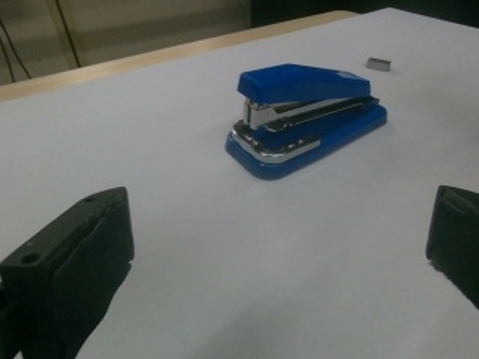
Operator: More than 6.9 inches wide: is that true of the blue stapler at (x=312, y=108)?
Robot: No.
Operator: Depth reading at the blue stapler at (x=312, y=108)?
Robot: Approx. 9 inches.
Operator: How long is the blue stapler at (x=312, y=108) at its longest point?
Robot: Approx. 4 inches.
